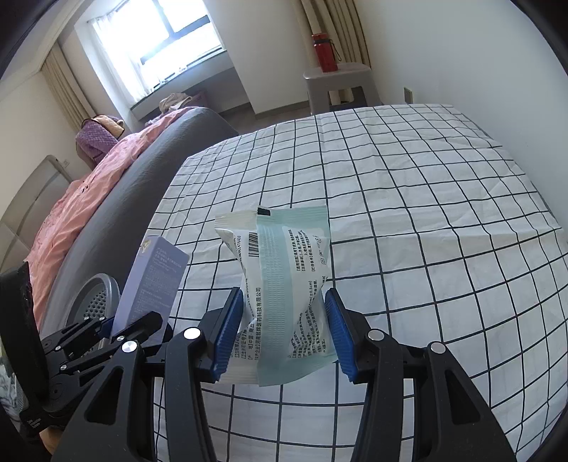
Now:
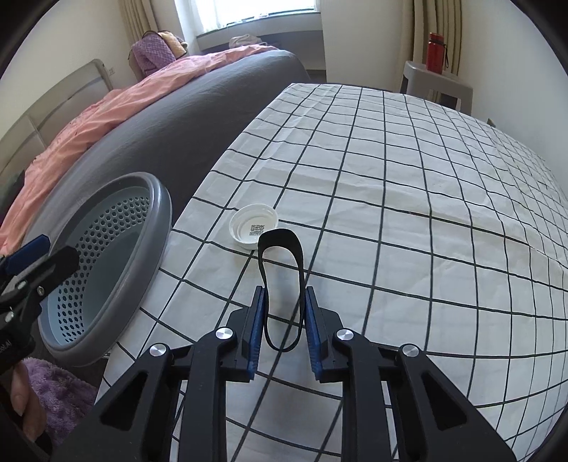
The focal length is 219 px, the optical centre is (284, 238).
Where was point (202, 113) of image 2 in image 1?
[137, 203]
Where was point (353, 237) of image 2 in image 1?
[197, 289]
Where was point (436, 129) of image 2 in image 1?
[292, 153]
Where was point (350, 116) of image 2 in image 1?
[219, 180]
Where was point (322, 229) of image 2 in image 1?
[183, 289]
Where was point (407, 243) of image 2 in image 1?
[229, 284]
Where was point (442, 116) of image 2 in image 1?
[309, 130]
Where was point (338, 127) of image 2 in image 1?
[206, 197]
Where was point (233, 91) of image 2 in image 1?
[157, 172]
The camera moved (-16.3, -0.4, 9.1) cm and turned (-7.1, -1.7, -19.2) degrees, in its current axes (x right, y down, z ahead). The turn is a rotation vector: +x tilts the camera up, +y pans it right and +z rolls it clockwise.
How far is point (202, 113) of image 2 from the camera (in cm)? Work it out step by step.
Same point in image 1: (137, 203)
Lens distortion: too large to triangulate
Depth by eye ≈ 46.3 cm
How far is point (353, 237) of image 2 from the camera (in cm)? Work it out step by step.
Same point in image 1: (197, 289)
Lens distortion: too large to triangulate
Depth by eye ≈ 16.5 cm
